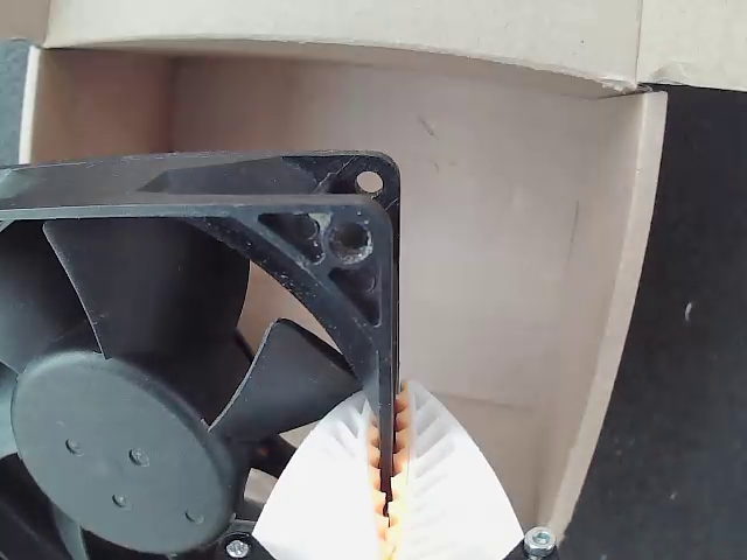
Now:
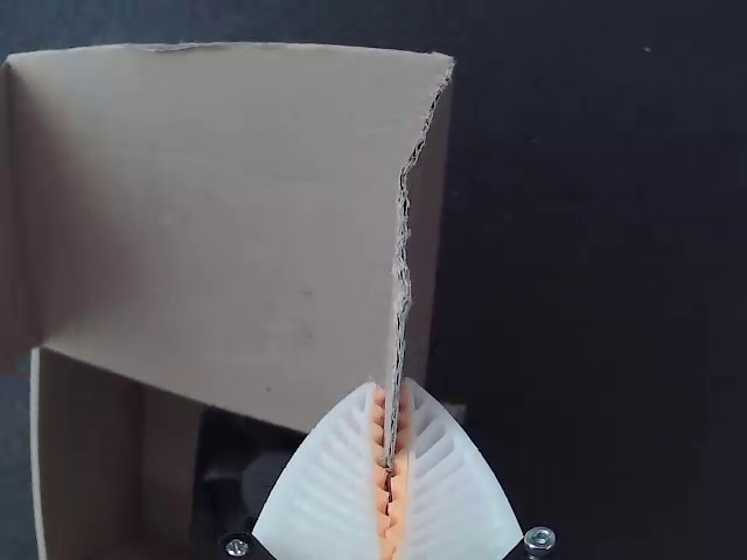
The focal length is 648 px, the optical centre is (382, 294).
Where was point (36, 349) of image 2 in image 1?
[39, 54]
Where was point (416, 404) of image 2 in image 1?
moved
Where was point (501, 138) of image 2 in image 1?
out of view
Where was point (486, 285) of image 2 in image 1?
out of view
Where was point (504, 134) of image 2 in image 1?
out of view
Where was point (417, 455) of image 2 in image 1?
moved
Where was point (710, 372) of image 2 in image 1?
out of view
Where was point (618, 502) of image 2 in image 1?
out of view
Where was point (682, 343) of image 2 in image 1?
out of view
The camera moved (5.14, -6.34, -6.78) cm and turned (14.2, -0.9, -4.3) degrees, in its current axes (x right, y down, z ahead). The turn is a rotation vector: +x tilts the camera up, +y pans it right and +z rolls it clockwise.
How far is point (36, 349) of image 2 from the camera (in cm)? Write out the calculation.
In image 1: (39, 54)
Lens distortion: too large to triangulate
Estimated depth: about 23.7 cm
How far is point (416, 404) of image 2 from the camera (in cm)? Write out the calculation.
In image 1: it moved, so can't triangulate
Estimated depth: about 14.4 cm
